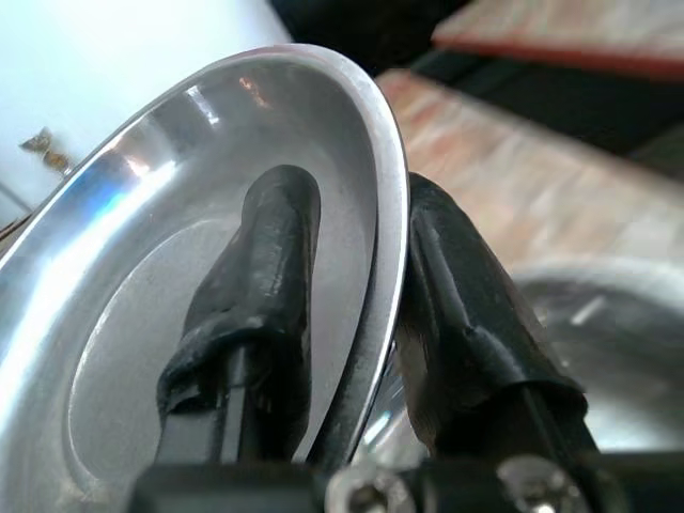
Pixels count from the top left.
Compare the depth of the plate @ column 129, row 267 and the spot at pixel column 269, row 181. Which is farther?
The plate @ column 129, row 267 is the farther one.
